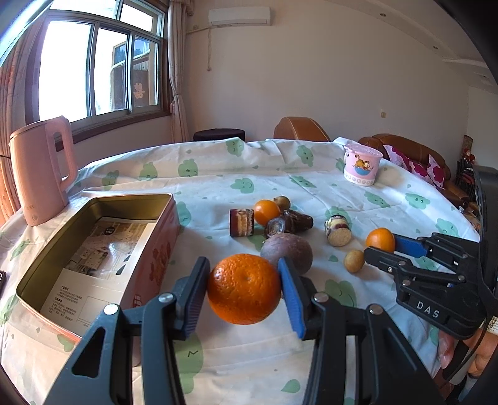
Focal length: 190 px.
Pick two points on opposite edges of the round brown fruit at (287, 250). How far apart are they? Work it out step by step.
Real size ≈ 4.8 cm
Edge pixels: (263, 242), (313, 260)
Size in pixels = √((313 − 263)² + (260 − 242)²) = 53 px
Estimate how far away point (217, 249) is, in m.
0.213
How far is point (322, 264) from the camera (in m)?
0.192
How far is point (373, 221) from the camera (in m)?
0.260
